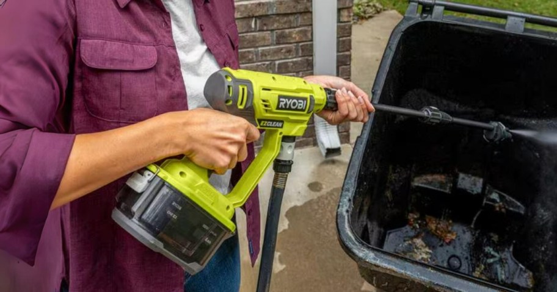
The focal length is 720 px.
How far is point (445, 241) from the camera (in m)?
1.923
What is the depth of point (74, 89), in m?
1.055
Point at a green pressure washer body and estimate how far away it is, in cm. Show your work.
Pixel: (187, 187)
Endpoints: (147, 245), (297, 77)
Apparent span = sqrt((297 - 147)^2 + (245 - 77)^2) = 225 px
True span: about 35.6 cm
Distance from the camera = focal length * true span / apparent span = 720 * 35.6 / 225 = 113.9 cm
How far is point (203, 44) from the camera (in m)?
1.228
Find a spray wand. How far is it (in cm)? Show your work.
Pixel: (446, 119)
Endpoints: (373, 104), (510, 133)
Apparent span = sqrt((510 - 373)^2 + (133 - 104)^2) = 140 px
True span: about 29.1 cm
Distance from the camera = focal length * true span / apparent span = 720 * 29.1 / 140 = 149.7 cm
